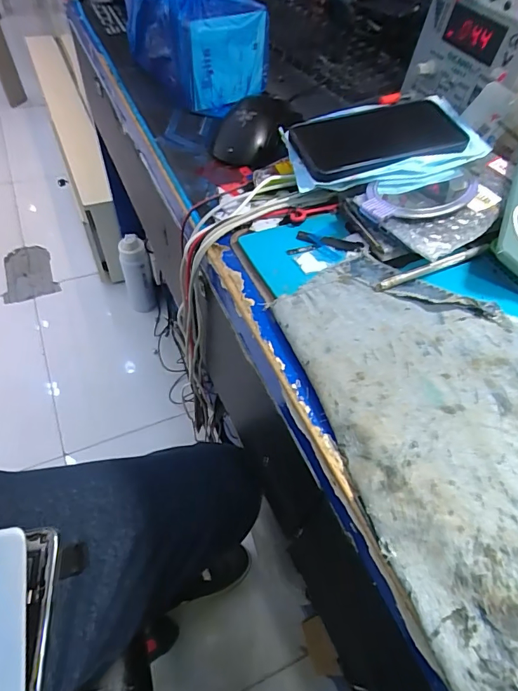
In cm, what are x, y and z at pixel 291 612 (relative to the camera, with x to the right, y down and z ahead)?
(6.9, 57.3, 91.7)

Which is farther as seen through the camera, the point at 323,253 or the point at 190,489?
the point at 190,489

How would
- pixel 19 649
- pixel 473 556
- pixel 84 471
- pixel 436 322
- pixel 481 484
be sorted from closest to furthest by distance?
pixel 19 649 → pixel 473 556 → pixel 481 484 → pixel 436 322 → pixel 84 471

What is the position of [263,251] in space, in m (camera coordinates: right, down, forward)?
(0.004, -0.084, 0.384)

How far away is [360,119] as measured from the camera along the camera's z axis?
433 millimetres

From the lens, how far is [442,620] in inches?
8.76

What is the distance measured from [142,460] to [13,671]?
364 millimetres

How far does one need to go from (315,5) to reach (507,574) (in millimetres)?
853

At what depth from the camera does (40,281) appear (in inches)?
56.66

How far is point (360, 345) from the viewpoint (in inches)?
12.75

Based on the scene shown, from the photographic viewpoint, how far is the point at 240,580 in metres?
0.939

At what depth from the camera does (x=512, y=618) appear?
0.724ft

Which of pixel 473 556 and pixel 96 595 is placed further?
pixel 96 595

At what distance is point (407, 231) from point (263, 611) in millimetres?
876

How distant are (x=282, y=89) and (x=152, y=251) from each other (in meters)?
0.705

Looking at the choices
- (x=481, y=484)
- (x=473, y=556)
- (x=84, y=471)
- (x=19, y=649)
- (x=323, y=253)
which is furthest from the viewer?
(x=84, y=471)

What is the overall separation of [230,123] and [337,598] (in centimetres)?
49.7

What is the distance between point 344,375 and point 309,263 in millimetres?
115

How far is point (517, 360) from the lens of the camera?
0.326m

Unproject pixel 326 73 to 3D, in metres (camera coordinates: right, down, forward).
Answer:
(0.086, -0.346, 0.544)

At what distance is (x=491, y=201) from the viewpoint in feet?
1.295

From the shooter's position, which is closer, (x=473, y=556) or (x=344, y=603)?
(x=473, y=556)

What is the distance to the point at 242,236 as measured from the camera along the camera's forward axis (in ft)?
1.299
